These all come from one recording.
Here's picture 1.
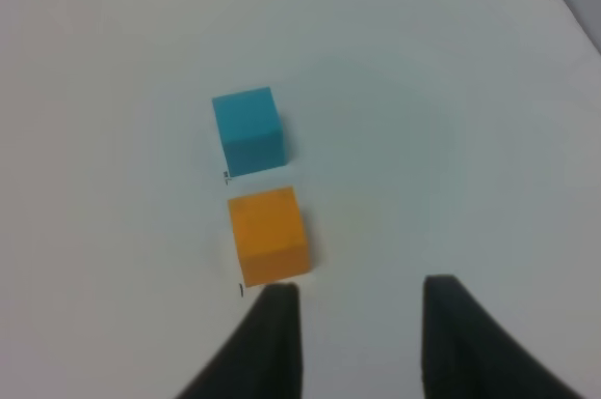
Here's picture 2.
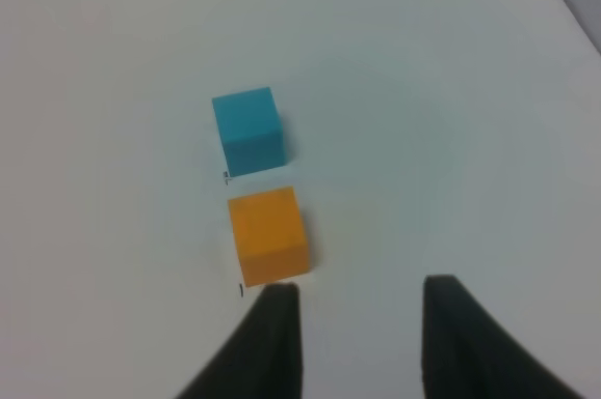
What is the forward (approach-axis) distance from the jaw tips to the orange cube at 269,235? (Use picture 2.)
8.8in
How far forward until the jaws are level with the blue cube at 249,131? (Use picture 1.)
11.5in
